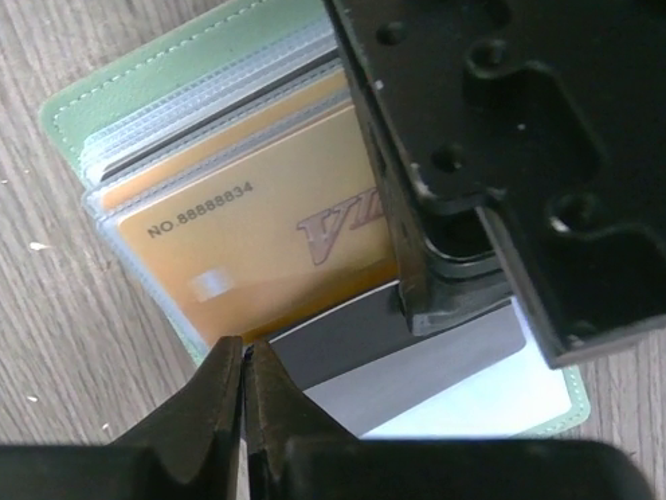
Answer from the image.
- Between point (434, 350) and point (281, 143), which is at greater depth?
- point (434, 350)
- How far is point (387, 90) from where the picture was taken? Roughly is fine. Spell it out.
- seven centimetres
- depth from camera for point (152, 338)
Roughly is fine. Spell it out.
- sixteen centimetres
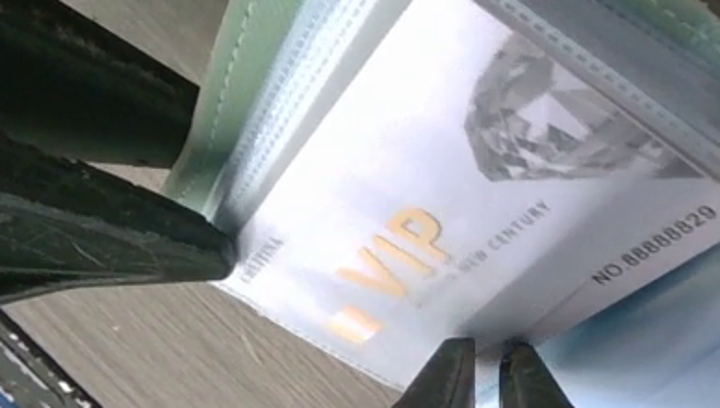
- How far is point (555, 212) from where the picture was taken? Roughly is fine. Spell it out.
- eleven centimetres
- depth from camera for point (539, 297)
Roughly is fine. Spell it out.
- thirteen centimetres
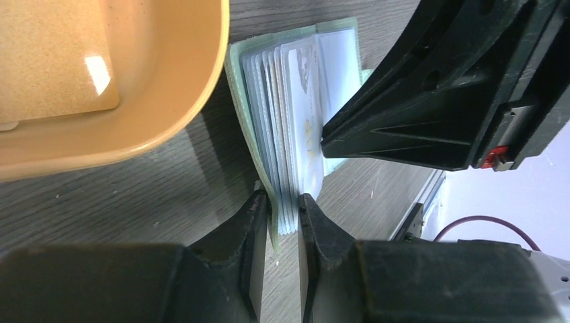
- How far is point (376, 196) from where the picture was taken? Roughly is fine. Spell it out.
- thirty-three centimetres
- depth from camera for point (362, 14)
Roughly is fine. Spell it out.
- twenty-four centimetres
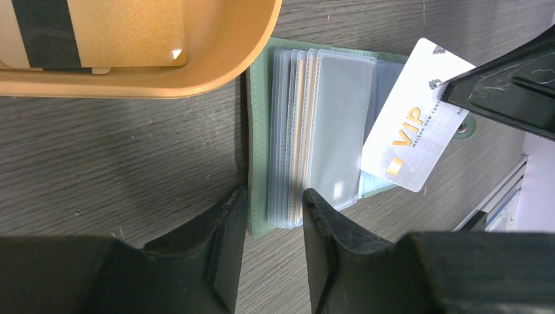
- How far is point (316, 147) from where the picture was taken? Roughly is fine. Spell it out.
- fifteen centimetres
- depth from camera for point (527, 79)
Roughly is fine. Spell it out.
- sixteen centimetres
